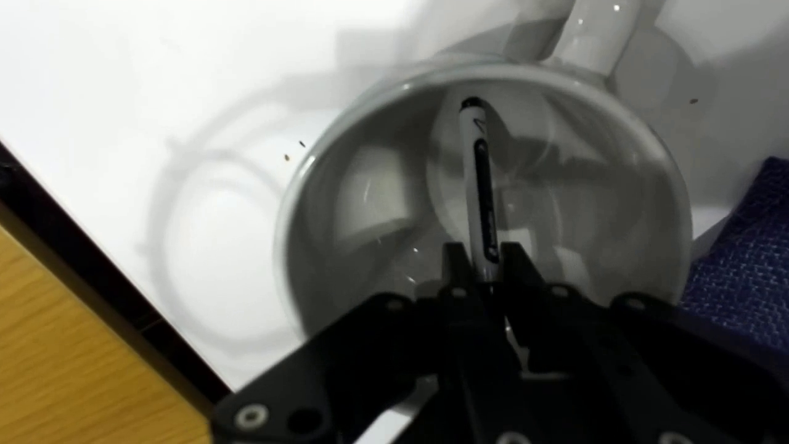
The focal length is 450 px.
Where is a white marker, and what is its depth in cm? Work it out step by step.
Pixel: (484, 185)
Edges: (472, 97), (487, 283)
Apparent size = √((487 - 472)² + (283 - 97)²) = 187 px
Physical size ≈ 7.1 cm
Depth = focal length × physical size / apparent size = 450 × 7.1 / 187 = 17.1 cm
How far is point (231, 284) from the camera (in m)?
0.248
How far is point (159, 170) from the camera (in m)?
0.220
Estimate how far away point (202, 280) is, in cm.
24.8
